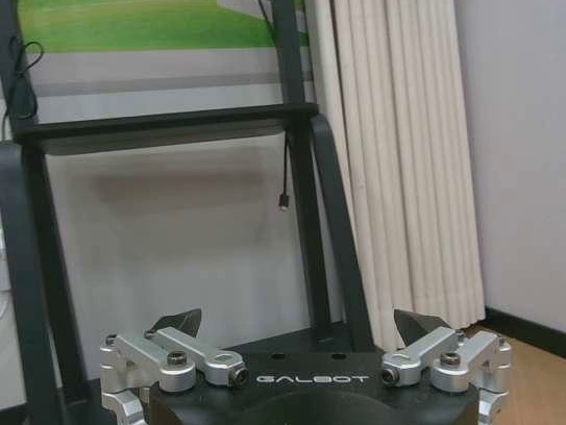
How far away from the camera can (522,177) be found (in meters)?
0.927

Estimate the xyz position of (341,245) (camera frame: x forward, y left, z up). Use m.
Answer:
(0.740, -0.106, -0.060)

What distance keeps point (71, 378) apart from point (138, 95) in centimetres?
59.5

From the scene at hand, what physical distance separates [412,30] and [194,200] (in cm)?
63.7

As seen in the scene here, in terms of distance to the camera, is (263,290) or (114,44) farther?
(263,290)

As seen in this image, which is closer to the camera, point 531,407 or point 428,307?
point 531,407

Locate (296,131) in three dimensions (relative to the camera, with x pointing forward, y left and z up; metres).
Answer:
(0.872, -0.029, 0.171)

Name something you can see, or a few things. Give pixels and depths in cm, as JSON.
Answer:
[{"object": "black stand", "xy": [160, 127], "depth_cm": 63.4}]

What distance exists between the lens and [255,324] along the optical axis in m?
1.012

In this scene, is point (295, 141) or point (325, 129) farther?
point (295, 141)

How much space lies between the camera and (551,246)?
888mm

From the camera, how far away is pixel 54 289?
0.738 metres

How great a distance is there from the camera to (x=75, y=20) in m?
0.840

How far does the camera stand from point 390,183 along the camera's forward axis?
95.0 centimetres

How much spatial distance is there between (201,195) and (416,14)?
64.9 cm

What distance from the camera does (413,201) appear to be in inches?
38.25

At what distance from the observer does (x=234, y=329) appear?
99.3 centimetres

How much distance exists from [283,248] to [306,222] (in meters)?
0.157
